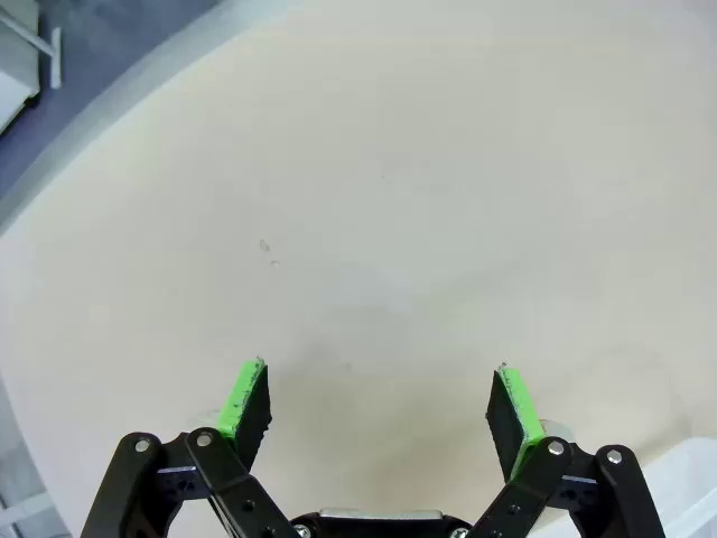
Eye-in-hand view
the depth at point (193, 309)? ~25.6 centimeters
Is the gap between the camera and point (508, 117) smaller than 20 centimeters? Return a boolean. false
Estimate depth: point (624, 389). ~21.3 centimeters
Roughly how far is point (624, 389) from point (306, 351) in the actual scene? ~20.5 centimeters
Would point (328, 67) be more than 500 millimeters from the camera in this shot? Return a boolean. false
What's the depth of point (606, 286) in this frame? ~22.1 centimeters
